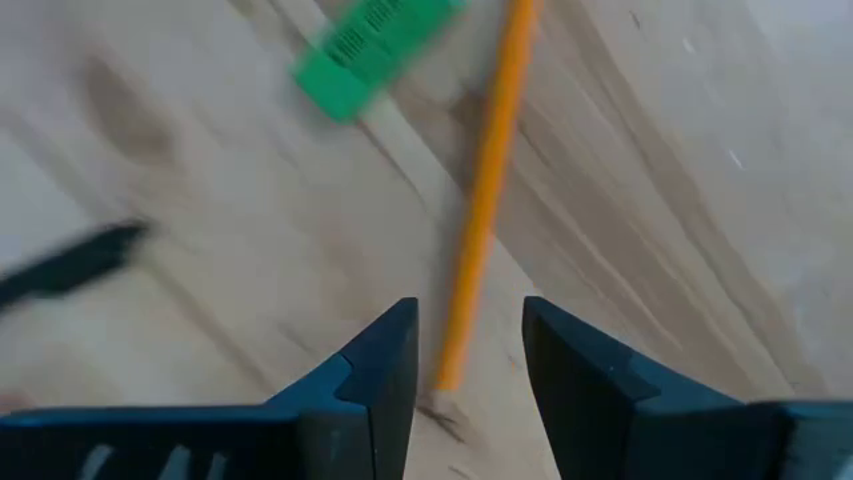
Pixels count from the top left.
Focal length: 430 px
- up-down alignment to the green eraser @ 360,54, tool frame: up: 6 cm
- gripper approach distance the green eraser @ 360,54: 3 cm
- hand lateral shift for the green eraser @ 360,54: left: 3 cm
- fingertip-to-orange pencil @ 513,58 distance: 7 cm
